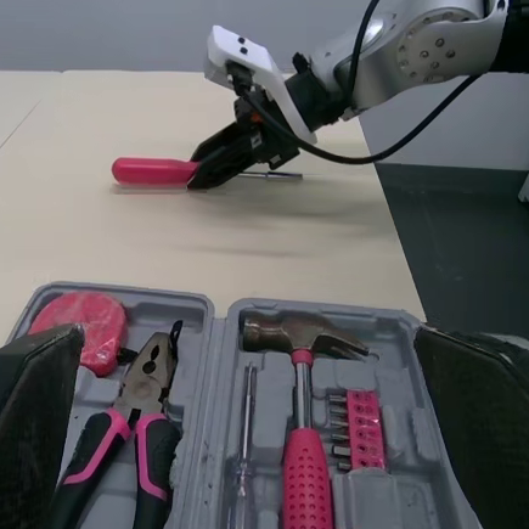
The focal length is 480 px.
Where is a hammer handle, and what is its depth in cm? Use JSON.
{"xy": [308, 517], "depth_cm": 20.7}
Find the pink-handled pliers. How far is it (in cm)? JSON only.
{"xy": [135, 412], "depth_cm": 25.1}
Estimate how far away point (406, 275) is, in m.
0.351
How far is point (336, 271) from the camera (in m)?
0.353
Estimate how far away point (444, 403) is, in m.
0.090
